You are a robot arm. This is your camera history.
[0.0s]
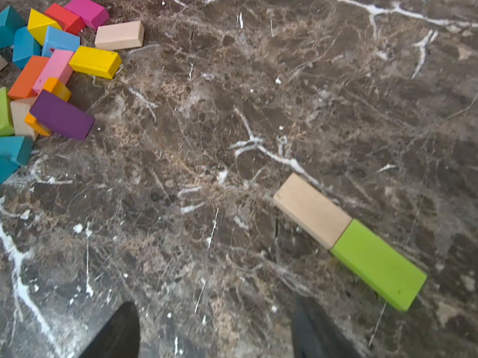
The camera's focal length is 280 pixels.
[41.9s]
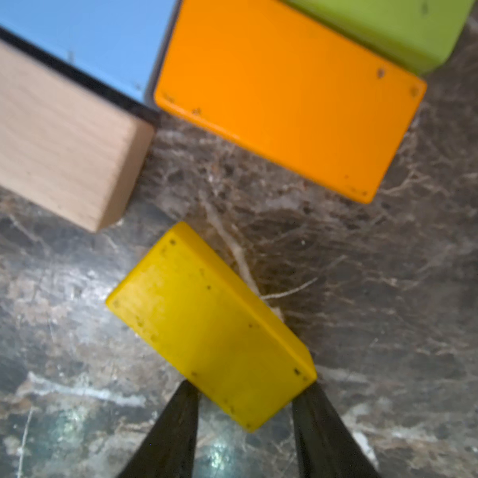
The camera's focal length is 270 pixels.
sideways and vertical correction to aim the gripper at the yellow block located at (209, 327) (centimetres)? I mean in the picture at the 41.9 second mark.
1.1 cm left and 3.3 cm up
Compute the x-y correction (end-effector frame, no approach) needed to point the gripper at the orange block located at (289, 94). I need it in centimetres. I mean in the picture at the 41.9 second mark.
0.9 cm right and 8.8 cm up
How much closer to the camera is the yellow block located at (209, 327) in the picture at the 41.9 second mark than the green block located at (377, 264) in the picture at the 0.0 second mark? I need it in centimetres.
13.8 cm
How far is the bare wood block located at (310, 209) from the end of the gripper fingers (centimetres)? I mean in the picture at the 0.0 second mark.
16.2 cm
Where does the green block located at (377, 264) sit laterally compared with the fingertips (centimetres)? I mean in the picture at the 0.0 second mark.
12.0 cm right
